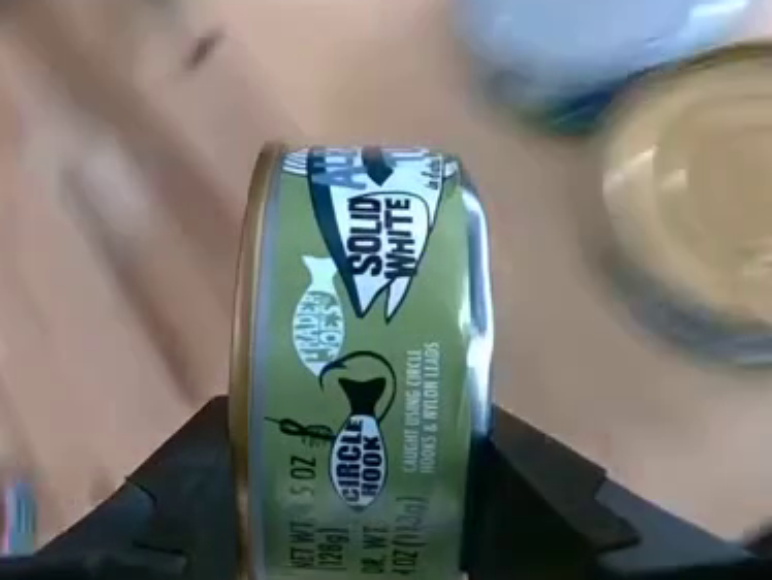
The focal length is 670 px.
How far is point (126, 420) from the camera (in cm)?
37.5
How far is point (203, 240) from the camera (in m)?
0.41
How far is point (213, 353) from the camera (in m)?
0.38
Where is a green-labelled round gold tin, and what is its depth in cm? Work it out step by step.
Location: (356, 370)
Edges: (232, 374), (488, 381)
Size in the image = √((488 − 232)² + (381 − 374)²) = 256 px
Actual size ≈ 3.2 cm
Distance from the camera = focal length × actual size ÷ size in the image = 670 × 3.2 ÷ 256 = 8.4 cm
